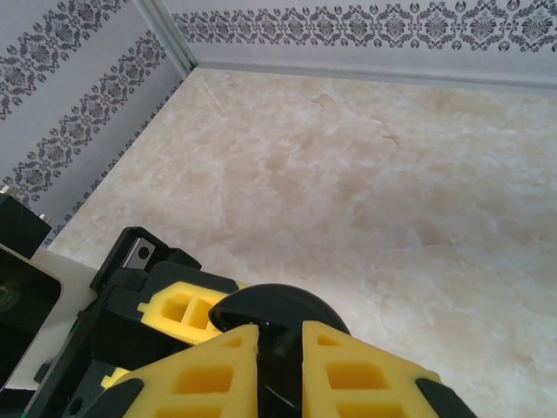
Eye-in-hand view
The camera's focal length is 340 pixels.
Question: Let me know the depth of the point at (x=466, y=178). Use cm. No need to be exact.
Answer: That's 43 centimetres.

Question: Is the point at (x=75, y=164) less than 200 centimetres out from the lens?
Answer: Yes

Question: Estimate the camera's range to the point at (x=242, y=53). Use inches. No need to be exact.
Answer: 29 inches or so.

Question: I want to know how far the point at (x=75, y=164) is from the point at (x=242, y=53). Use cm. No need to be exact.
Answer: Around 42 centimetres.

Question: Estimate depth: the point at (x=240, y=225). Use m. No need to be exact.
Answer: About 0.51 metres from the camera.

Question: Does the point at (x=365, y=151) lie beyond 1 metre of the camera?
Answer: No

